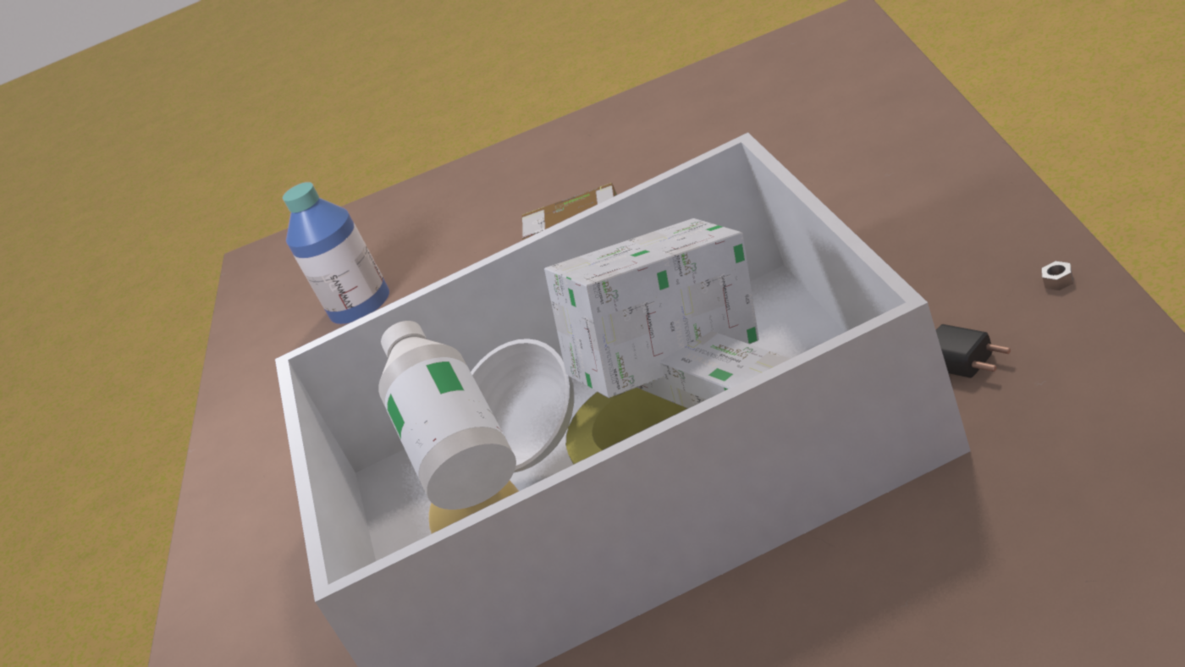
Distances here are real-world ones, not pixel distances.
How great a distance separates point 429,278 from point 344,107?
271.1cm

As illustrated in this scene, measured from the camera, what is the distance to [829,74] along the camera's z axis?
1.414 metres

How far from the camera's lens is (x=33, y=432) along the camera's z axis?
10.080ft

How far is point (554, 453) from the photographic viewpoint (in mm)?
1073

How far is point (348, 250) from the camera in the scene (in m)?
1.327

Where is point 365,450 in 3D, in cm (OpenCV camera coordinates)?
(-17.9, 9.3, 114.1)

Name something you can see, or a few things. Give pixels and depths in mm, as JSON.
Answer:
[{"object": "bottle", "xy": [333, 256], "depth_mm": 1321}, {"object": "bowl", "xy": [527, 397], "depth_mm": 1054}]

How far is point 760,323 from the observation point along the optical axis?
1111mm

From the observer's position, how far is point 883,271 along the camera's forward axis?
2.950ft

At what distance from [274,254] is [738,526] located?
0.804 metres

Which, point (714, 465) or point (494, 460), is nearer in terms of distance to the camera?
point (714, 465)

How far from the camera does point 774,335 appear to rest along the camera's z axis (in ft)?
3.582

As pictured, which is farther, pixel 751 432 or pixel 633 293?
pixel 633 293

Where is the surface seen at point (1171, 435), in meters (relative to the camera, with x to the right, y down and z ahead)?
(0.348, 0.061, 0.869)

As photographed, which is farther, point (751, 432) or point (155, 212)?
point (155, 212)

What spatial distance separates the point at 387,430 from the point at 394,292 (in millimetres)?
267

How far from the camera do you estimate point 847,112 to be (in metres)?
1.339

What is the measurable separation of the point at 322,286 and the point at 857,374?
628 mm
